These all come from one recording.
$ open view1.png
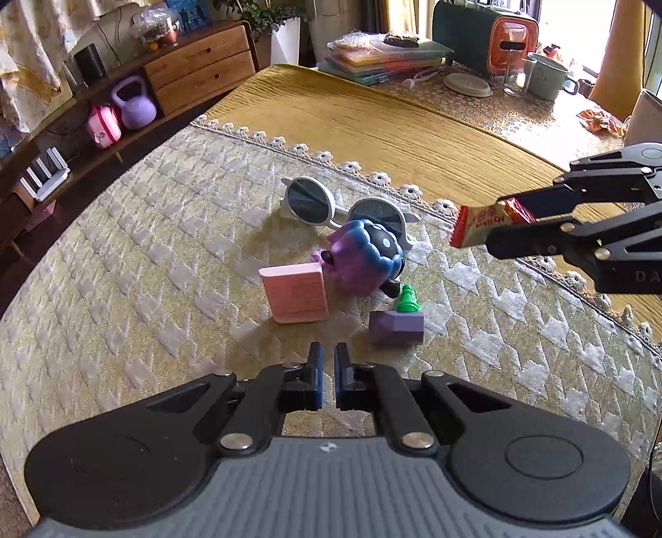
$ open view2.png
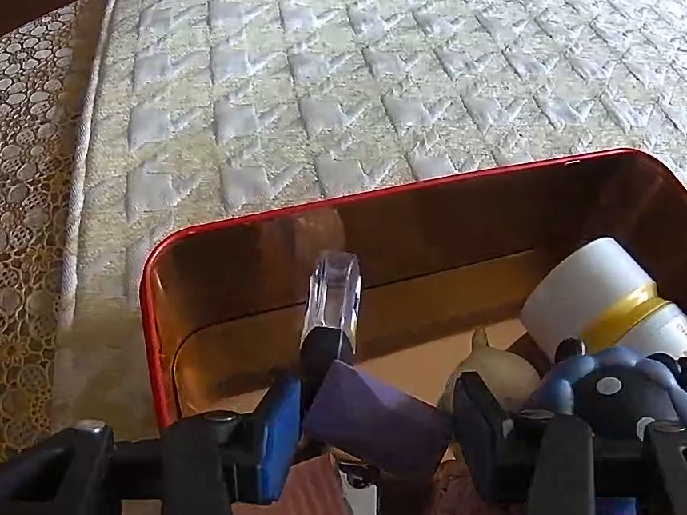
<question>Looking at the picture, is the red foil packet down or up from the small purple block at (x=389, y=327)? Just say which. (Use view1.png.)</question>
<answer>up</answer>
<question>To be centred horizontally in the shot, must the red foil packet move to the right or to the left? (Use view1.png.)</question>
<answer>left</answer>
